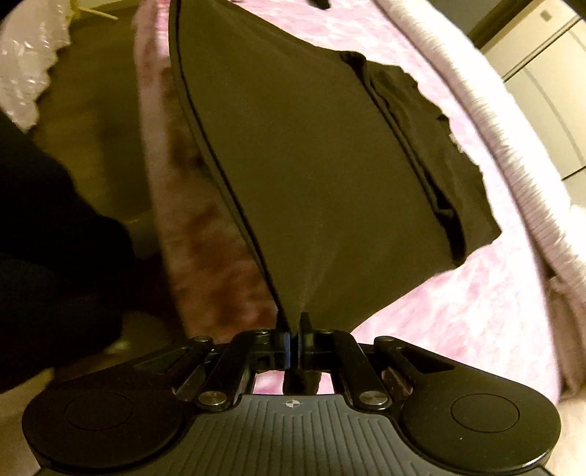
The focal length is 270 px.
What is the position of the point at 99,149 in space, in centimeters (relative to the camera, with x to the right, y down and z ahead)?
(-80.4, -45.9, 91.6)

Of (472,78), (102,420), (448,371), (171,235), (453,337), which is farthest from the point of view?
(472,78)

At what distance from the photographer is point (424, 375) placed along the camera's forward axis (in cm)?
6.3

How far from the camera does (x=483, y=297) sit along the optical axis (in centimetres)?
39.6

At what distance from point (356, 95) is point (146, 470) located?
0.494 metres

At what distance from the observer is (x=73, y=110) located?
903mm

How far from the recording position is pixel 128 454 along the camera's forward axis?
0.114ft

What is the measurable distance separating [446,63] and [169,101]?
895 mm

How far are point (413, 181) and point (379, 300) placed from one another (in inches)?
8.61

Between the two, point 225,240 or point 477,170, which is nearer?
point 225,240

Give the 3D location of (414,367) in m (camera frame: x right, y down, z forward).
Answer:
(0.038, 0.033, 0.069)

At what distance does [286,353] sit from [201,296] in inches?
6.47

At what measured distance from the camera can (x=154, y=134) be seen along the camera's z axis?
28.0cm

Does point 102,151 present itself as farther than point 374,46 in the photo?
Yes

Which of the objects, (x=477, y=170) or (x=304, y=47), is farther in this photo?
(x=477, y=170)

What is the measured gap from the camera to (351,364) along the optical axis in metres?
0.075

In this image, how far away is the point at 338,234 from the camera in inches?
10.24

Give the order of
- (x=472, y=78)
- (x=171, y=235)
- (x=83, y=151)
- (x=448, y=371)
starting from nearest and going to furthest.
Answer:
1. (x=448, y=371)
2. (x=171, y=235)
3. (x=472, y=78)
4. (x=83, y=151)

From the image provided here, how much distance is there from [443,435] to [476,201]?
580 millimetres

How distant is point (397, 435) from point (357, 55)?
24.01 inches

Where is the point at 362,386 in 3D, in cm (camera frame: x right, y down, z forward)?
(2.0, 3.3, 6.2)

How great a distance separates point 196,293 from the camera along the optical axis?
0.801 feet

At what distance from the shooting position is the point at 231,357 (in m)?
0.079
